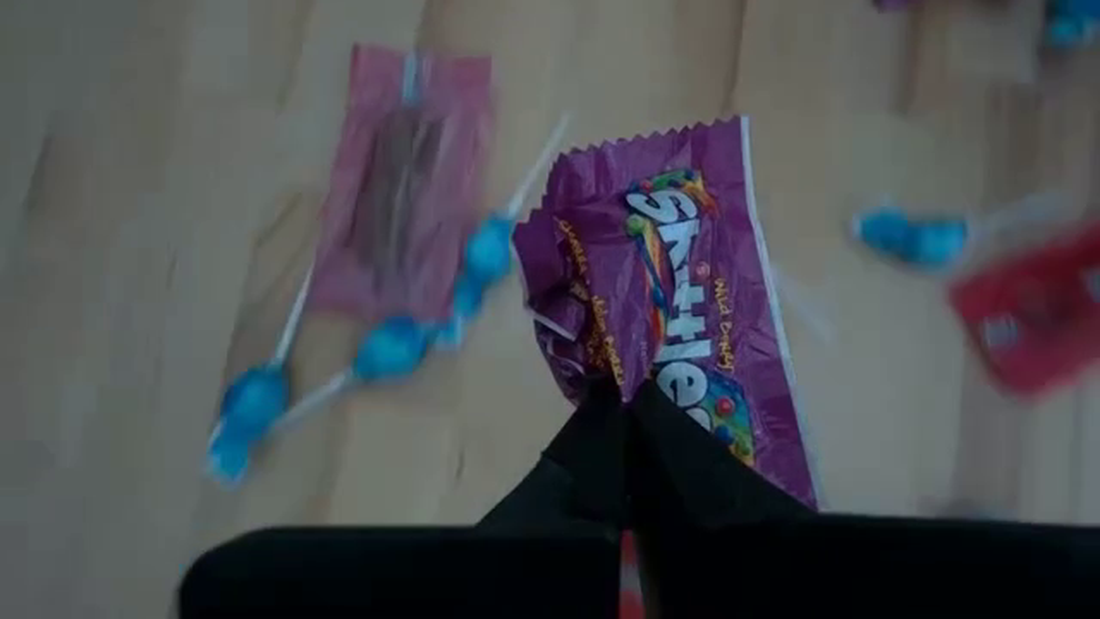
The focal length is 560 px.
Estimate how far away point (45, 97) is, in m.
0.227
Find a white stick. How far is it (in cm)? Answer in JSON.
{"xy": [521, 189], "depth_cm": 22.9}
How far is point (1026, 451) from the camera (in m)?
0.225
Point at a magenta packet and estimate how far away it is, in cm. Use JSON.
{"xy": [640, 243], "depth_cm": 10.2}
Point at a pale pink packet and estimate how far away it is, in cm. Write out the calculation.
Pixel: (375, 281)
Edge pixels: (384, 316), (425, 54)
Span in the image = sqrt((425 - 384)**2 + (316 - 54)**2) = 265 px
Physical span ~ 11.2 cm
Distance from the camera = focal length * physical span / span in the image = 560 * 11.2 / 265 = 23.7 cm
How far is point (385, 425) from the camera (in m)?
0.216
